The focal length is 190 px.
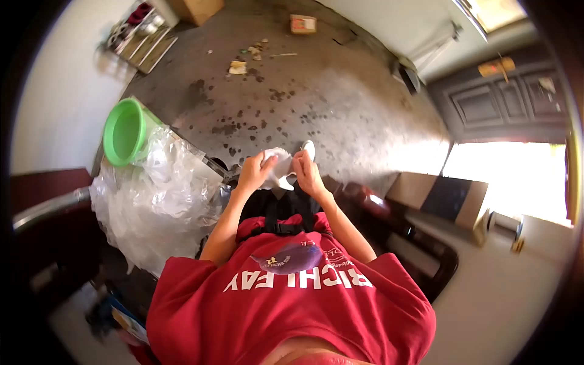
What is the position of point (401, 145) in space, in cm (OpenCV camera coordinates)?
(94.0, -29.2, 139.4)

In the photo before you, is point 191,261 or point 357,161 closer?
point 191,261

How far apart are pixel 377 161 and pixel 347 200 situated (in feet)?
2.088

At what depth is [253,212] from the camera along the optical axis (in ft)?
1.936

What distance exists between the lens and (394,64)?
1.258 metres

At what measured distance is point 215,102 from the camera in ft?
4.074

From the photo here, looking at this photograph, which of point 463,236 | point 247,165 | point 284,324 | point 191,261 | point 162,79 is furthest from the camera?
point 162,79

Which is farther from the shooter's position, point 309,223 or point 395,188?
point 395,188

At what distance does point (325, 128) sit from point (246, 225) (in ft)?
3.559

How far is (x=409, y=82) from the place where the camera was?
1.244m

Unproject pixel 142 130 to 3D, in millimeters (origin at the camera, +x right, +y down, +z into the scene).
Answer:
(-652, -209, 595)

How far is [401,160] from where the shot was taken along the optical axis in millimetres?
1407

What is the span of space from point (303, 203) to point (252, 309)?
0.426 metres

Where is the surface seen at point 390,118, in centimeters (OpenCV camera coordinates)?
(83.1, -51.1, 136.7)

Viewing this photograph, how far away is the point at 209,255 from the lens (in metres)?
0.371

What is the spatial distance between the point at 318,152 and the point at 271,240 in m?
1.091

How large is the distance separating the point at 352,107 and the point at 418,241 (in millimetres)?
1079

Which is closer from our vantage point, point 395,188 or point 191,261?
point 191,261

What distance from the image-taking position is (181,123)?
1197 mm

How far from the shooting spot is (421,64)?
1.078 meters

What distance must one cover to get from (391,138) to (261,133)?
1064 mm

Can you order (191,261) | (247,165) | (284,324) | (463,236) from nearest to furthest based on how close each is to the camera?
(284,324), (191,261), (247,165), (463,236)

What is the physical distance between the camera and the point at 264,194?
66.4cm
